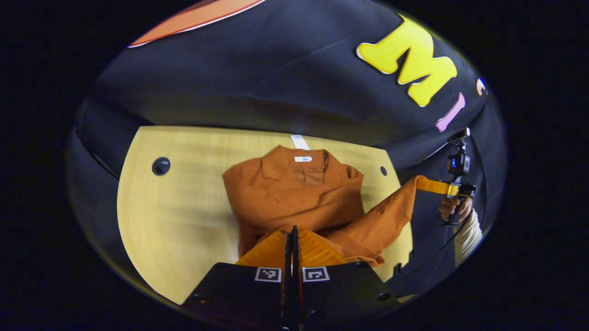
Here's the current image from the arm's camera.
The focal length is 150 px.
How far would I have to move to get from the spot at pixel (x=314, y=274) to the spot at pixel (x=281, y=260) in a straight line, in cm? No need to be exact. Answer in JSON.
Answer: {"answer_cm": 3}
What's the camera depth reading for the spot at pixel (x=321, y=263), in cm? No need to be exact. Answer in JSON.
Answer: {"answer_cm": 8}
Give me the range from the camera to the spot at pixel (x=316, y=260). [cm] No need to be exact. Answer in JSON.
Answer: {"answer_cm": 8}
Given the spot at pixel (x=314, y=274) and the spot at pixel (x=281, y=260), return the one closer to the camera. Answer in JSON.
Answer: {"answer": "spot at pixel (x=314, y=274)"}
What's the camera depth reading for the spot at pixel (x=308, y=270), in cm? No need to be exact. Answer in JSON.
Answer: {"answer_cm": 7}
